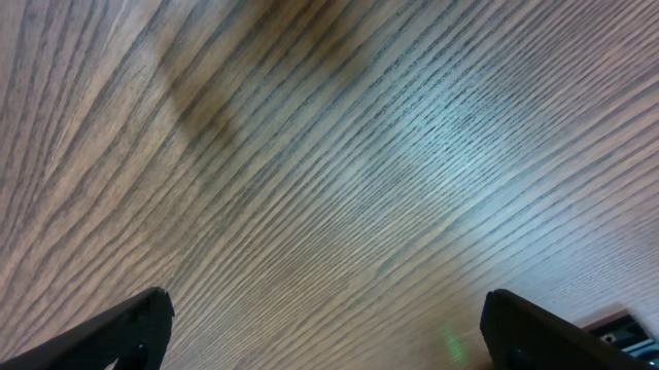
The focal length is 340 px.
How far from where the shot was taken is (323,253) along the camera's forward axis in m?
0.19

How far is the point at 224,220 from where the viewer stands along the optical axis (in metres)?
0.17

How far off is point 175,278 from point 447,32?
0.19m

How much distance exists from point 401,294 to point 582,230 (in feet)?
0.37

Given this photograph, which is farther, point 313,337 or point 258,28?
point 313,337

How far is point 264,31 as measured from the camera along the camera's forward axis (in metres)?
0.12

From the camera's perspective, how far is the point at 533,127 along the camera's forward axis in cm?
14.6

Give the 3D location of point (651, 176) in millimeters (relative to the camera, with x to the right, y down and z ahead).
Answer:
(165, -4, 168)

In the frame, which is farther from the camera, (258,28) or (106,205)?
(106,205)

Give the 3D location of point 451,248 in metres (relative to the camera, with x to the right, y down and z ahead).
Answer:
(0.073, 0.037, 0.193)

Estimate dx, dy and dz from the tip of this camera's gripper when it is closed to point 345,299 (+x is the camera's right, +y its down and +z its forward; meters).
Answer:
(0.013, 0.041, 0.124)

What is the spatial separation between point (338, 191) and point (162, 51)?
9.3 centimetres

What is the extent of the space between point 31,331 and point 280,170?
0.21 metres

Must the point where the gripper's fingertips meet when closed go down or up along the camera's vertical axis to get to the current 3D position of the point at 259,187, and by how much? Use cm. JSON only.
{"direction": "up", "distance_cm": 3.3}

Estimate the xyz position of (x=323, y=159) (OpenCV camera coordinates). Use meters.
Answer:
(-0.001, -0.011, 0.150)

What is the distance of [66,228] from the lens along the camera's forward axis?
0.544 ft

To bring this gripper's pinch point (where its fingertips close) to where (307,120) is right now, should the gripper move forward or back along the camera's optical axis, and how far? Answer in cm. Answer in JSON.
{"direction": "forward", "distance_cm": 4.3}

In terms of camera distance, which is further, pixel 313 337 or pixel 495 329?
pixel 313 337

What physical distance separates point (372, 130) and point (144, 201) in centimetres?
11.2

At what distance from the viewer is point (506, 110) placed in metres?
0.14

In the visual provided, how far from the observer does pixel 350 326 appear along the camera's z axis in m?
0.24

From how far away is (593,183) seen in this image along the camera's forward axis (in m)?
0.17

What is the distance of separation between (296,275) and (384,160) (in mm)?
93

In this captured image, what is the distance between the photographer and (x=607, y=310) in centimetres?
25.1

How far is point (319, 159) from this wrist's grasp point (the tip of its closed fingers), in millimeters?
71

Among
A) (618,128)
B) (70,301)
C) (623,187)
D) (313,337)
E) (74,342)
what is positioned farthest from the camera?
(313,337)

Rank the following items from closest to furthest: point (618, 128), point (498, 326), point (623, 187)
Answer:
1. point (498, 326)
2. point (618, 128)
3. point (623, 187)
